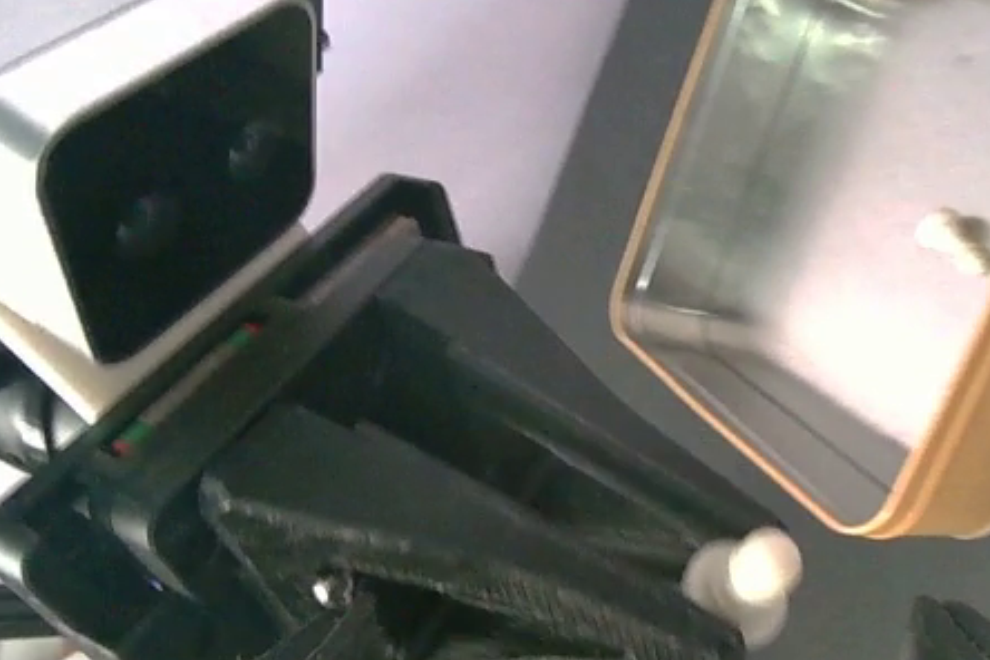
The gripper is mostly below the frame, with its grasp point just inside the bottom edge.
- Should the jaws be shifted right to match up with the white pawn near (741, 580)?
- yep
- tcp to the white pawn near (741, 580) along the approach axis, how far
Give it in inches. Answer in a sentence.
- The approach-axis offset between the TCP and the white pawn near (741, 580) is 1.0 inches.
